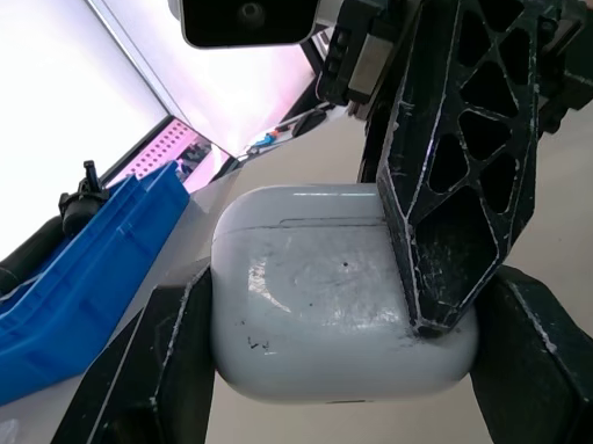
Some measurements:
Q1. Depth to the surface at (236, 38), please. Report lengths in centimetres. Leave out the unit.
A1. 13.8

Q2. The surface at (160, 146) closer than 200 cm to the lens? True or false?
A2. true

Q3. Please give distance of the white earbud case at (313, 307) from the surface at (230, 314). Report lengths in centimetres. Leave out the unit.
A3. 1.5

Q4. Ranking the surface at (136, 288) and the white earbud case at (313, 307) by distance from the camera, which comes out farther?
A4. surface at (136, 288)

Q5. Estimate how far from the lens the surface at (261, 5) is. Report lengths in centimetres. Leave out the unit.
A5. 13.2

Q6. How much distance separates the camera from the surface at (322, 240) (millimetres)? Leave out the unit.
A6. 85

